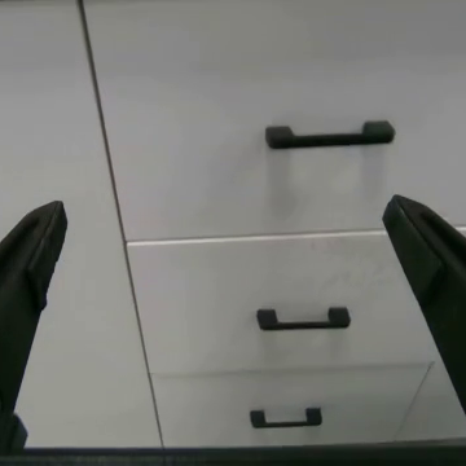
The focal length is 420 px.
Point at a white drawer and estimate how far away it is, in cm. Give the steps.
Position in the image: (361, 396)
Opposite edges: (159, 414), (409, 403)
Apparent size = sqrt((409 - 159)**2 + (414 - 403)**2) = 250 px
Real size ~ 35.2 cm
Distance = focal length * real size / apparent size = 420 * 35.2 / 250 = 59.1 cm
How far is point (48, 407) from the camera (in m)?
0.57
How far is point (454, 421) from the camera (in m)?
0.62
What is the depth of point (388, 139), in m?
0.33
